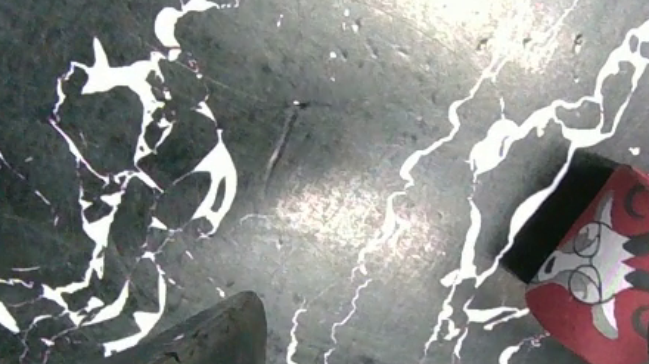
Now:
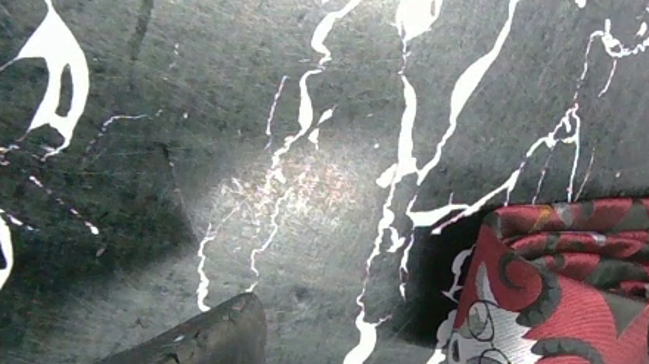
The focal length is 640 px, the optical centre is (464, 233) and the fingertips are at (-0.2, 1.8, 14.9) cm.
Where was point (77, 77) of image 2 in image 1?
[229, 186]
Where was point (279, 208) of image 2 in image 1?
[359, 293]
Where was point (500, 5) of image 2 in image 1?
[560, 150]
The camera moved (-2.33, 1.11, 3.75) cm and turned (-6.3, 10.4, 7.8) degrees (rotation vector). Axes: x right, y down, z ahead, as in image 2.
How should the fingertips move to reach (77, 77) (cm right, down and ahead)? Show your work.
In image 1: (229, 186)
Lens distortion: small
Corrected for the turn = (229, 186) rotated by (6.3, -10.4, -7.8) degrees = (72, 151)
Disparity in y = 151 - 77 = 74 px
Pixels from centre = 151 - 233 = -82 px
Depth = (focal length · move down - pixels from centre · move ahead) / disparity = (640 · 1.11 - (-82) · 3.75) / 74 = (710.4 - (-307.5)) / 74 = 1017.9 / 74 = 13.8 cm
Right of the camera ≈ -8.5 cm
Down from the camera ≈ -3.4 cm
From the fingertips = (right, down, depth) - fingertips = (-8.5, -3.4, 13.8) - (-0.2, 1.8, 14.9) = (-8.3, -5.2, -1.1) cm
Is that point where the fingertips would close? no
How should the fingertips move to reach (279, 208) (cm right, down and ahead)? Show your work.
In image 1: (359, 293)
Lens distortion: small
Corrected for the turn = (359, 293) rotated by (6.3, -10.4, -7.8) degrees = (241, 246)
Disparity in x = 241 - 279 = -38 px
Pixels from centre = 241 - 464 = -223 px
Depth = (focal length · move right - pixels from centre · move ahead) / disparity = (640 · (-2.33) - (-223) · 3.75) / (-38) = (-1491.2 - (-836.25)) / (-38) = -654.95 / (-38) = 17.2 cm
Right of the camera = (x - centre x) · depth / focal length = (279 - 464) · 17.2 / 640 = -5.0 cm
Down from the camera = (y - centre y) · depth / focal length = (208 - 233) · 17.2 / 640 = -0.7 cm
From the fingertips = (right, down, depth) - fingertips = (-5.0, -0.7, 17.2) - (-0.2, 1.8, 14.9) = (-4.8, -2.5, 2.3) cm
Is that point where the fingertips would close? no
